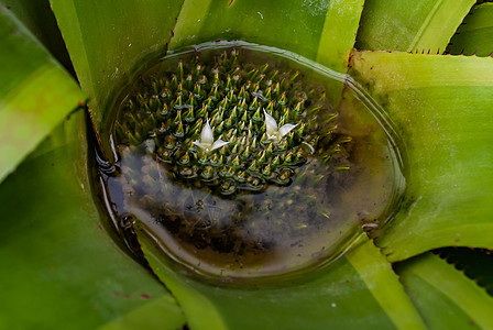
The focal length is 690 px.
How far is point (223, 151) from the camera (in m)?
0.244
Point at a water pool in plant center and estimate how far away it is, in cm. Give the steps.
Location: (248, 161)
Endpoints: (111, 152), (402, 174)
Span in the image = sqrt((402 - 111)^2 + (174 - 152)^2) = 292 px
Real span: about 10.6 cm
Depth = focal length * real span / span in the image = 690 * 10.6 / 292 = 25.0 cm
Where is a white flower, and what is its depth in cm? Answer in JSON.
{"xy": [208, 140], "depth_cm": 23.9}
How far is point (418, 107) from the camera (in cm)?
24.7
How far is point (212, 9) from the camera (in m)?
0.253
